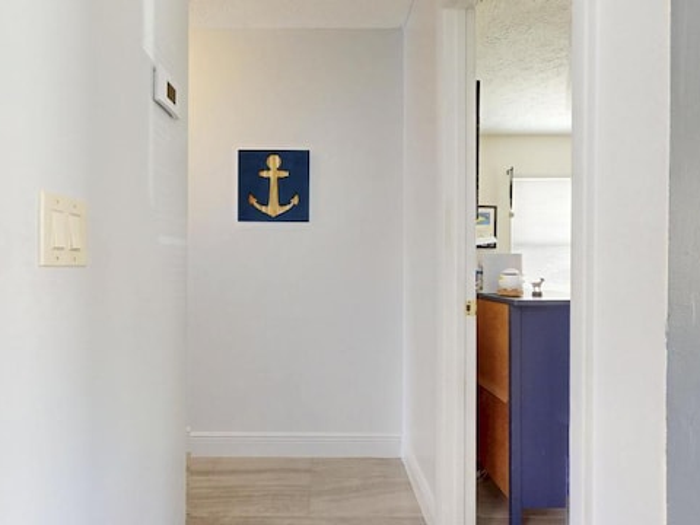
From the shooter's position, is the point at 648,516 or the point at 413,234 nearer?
the point at 648,516

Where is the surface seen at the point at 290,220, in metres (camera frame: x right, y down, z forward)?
(-0.33, -0.23, 3.22)

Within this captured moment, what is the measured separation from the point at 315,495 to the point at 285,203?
1.52 metres

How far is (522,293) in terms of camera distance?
2711 mm

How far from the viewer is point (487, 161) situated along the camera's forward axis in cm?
590

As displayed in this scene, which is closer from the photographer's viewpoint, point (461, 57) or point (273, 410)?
point (461, 57)

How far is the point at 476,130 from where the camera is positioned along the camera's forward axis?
2.15 metres

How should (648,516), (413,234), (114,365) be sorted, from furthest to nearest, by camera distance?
(413,234) > (114,365) > (648,516)

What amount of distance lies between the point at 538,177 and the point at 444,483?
14.2 ft

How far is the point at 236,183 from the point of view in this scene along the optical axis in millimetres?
3196

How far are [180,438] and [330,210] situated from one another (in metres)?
1.85

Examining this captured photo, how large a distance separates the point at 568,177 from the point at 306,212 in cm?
360

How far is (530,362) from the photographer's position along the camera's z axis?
2.32m

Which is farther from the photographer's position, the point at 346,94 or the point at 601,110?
the point at 346,94

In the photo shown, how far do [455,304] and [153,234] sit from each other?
3.86 ft

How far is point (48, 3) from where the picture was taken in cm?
82

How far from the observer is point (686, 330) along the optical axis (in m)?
0.80

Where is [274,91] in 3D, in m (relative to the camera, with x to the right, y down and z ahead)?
(-0.42, -0.95, 3.20)

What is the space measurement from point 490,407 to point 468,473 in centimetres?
51

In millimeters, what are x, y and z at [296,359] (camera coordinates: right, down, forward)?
(-300, 543, 3228)

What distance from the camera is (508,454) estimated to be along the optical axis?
2.37 metres

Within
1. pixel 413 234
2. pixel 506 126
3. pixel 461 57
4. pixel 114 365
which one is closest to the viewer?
pixel 114 365

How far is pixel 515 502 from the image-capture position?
2.33m
